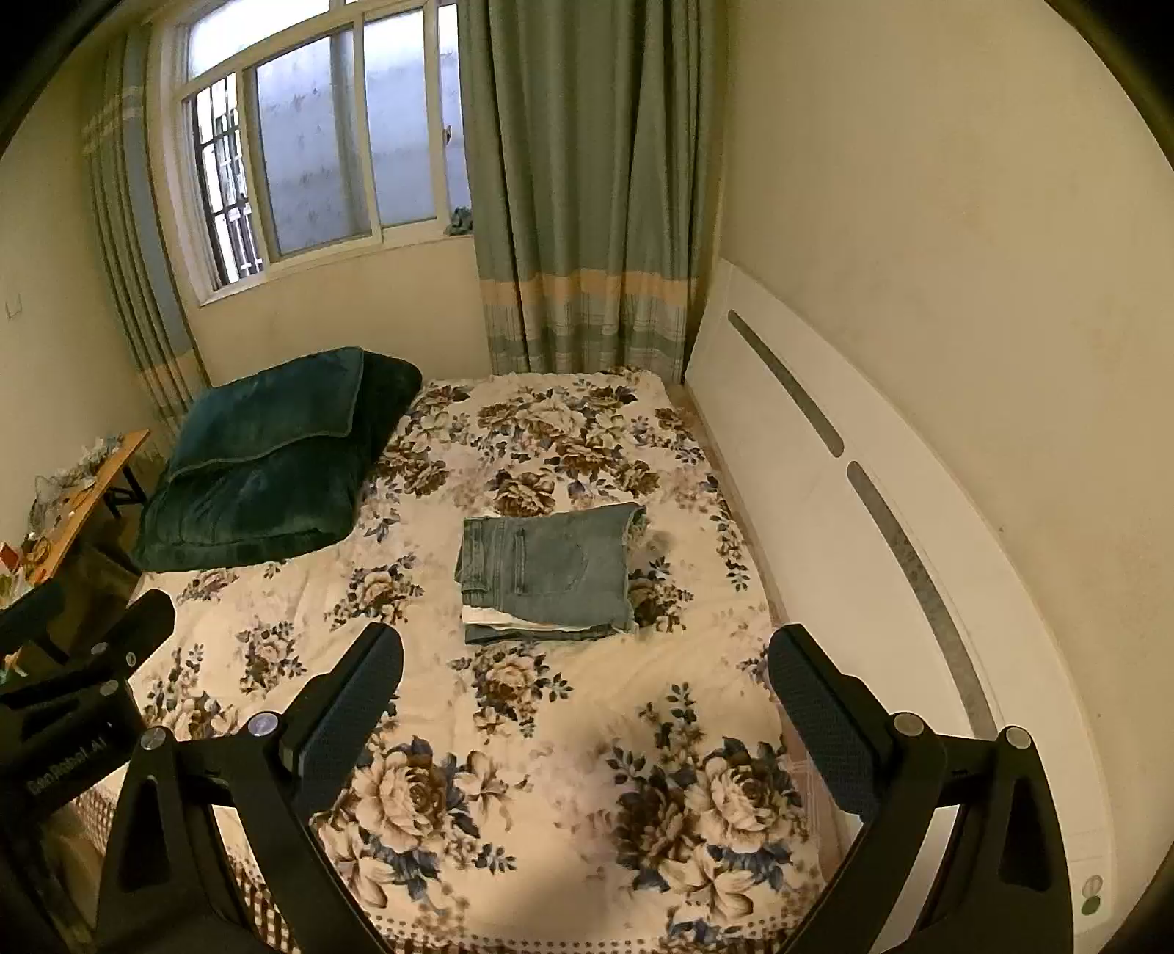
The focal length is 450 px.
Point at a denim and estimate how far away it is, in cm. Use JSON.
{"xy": [560, 568], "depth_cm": 81.2}
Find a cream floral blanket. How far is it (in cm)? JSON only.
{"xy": [552, 796], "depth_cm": 63.9}
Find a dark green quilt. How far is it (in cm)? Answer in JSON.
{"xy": [271, 461], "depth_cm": 106.0}
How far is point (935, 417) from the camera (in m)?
0.557
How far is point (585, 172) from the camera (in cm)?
126.2
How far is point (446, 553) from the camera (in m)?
1.029
